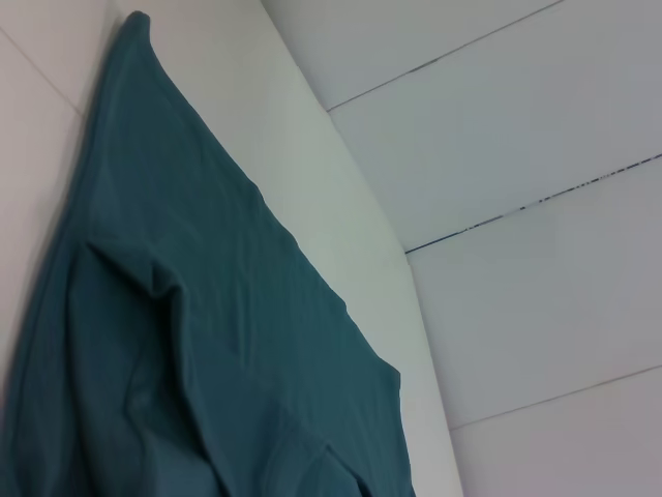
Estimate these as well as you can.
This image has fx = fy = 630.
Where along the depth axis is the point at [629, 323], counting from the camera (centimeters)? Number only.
99.5
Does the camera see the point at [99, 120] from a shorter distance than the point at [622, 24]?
Yes.
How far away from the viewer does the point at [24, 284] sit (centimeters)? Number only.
27.3
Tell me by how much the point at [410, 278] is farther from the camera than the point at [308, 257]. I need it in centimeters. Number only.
55.1
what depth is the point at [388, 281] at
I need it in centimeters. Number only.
101.5
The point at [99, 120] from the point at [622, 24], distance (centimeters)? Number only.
87.3
